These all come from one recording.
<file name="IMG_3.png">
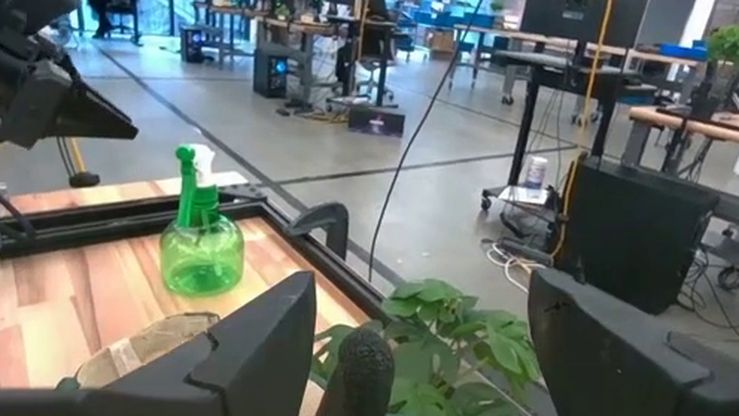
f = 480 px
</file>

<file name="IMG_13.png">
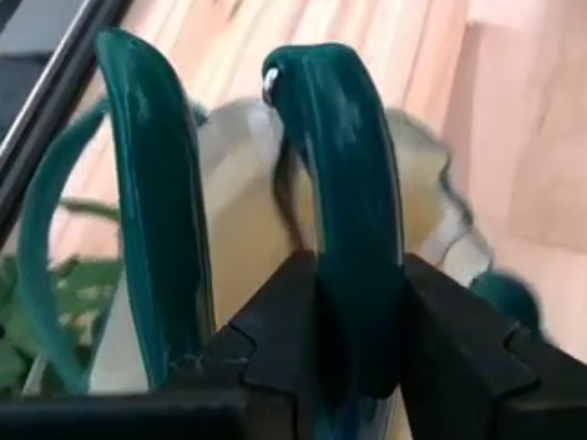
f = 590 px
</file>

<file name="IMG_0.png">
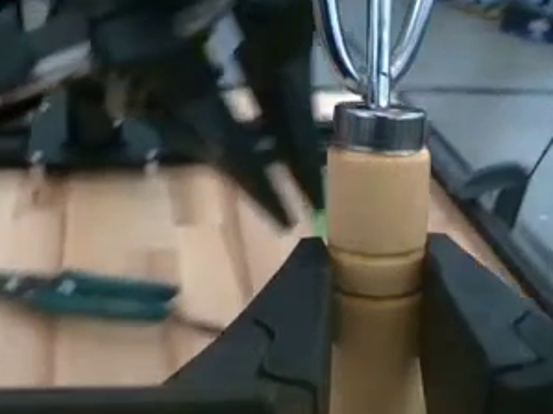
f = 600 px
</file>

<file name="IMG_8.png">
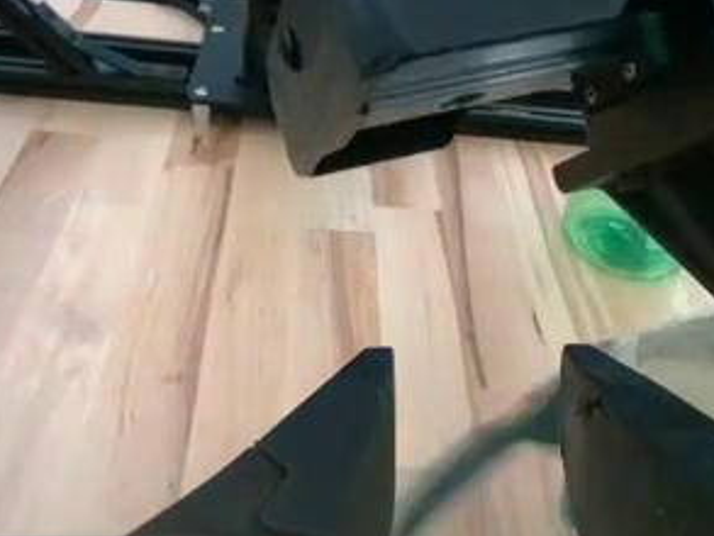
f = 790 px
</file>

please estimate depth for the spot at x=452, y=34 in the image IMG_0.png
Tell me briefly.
The depth is 12.5 feet.
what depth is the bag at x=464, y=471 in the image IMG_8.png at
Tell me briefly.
Roughly 1.2 feet from the viewpoint.
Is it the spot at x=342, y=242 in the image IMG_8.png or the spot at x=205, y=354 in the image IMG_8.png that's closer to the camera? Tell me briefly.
Going with the spot at x=205, y=354 in the image IMG_8.png.
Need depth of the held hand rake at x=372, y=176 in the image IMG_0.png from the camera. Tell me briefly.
Estimated at 0.3 feet.
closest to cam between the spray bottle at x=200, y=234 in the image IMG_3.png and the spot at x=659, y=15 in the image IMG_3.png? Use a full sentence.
The spray bottle at x=200, y=234 in the image IMG_3.png is the nearer one.
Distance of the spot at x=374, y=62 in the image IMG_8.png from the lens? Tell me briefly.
0.3 feet.
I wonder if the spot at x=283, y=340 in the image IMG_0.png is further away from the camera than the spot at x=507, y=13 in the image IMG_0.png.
no
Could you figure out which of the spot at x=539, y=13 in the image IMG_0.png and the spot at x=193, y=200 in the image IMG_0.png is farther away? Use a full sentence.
The spot at x=539, y=13 in the image IMG_0.png is further away.
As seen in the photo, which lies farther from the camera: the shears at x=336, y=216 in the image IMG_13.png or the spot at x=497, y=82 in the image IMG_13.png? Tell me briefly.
the spot at x=497, y=82 in the image IMG_13.png
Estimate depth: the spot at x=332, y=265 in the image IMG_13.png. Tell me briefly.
It's 0.3 feet away.
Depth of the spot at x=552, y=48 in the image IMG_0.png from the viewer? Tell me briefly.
Roughly 12.5 feet from the viewpoint.
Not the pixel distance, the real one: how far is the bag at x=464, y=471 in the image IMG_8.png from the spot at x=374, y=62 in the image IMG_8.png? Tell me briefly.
~1.0 feet
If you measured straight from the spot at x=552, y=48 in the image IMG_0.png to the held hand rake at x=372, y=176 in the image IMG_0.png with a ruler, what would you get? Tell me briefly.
The distance is about 14.0 feet.
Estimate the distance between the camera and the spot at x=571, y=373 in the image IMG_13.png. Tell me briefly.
Around 0.2 feet.
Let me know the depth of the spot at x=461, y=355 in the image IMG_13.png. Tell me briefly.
About 0.2 feet from the camera.
